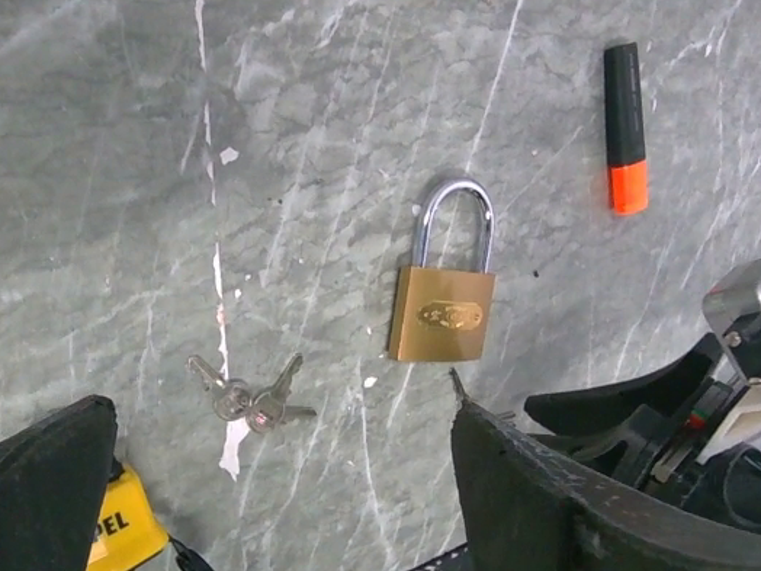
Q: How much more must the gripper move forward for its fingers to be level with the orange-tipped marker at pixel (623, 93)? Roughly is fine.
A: 29 cm
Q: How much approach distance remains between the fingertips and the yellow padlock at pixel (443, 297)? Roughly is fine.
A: 15 cm
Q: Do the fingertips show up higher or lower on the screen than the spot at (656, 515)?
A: Higher
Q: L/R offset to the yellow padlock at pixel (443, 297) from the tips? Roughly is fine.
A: Right: 8 cm
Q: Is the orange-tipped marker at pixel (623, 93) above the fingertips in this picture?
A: Yep
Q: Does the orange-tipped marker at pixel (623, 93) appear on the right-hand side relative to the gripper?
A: Yep
